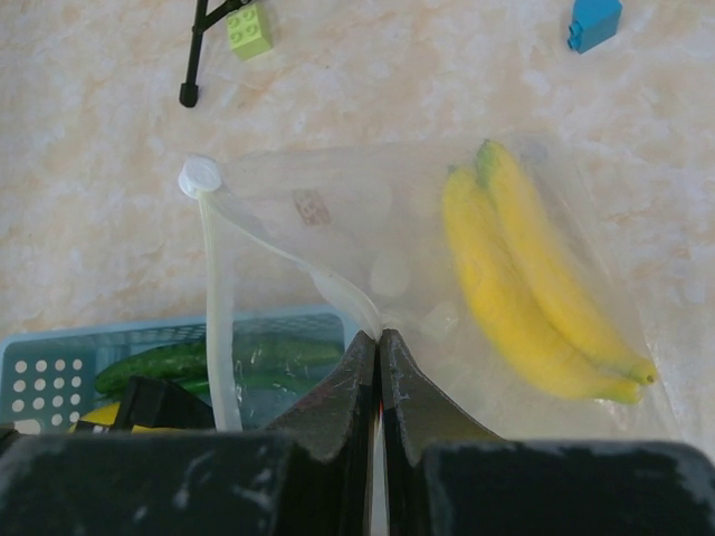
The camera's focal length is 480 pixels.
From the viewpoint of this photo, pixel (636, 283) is 31.5 centimetres away.
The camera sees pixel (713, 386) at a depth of 28.9 centimetres.
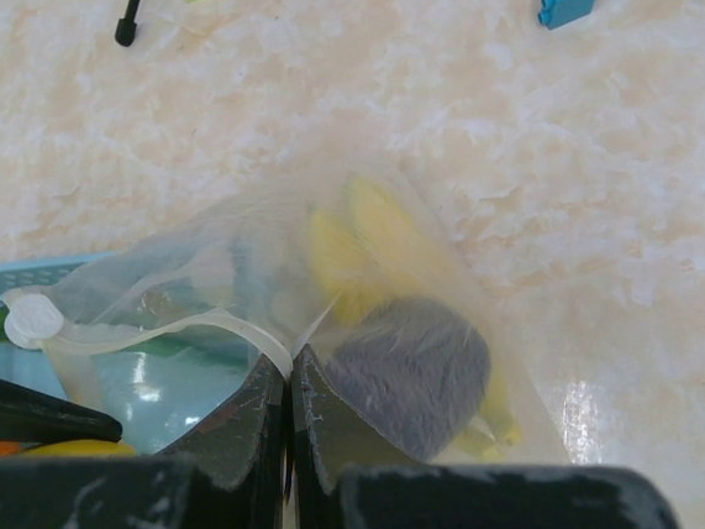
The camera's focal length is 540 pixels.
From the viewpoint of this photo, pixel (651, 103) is 36.8 centimetres away.
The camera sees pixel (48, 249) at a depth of 43.0 centimetres.
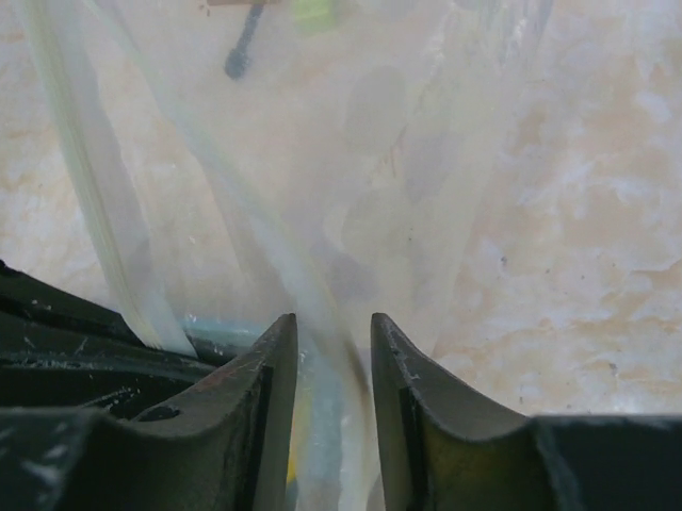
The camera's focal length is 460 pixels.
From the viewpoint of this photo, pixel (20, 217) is 43.5 centimetres away.
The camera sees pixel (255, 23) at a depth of 41.0 centimetres.
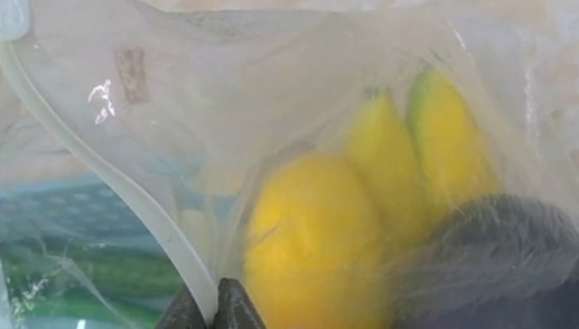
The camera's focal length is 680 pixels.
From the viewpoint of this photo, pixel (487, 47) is 38.3 centimetres away.
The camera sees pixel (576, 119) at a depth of 35.8 centimetres.
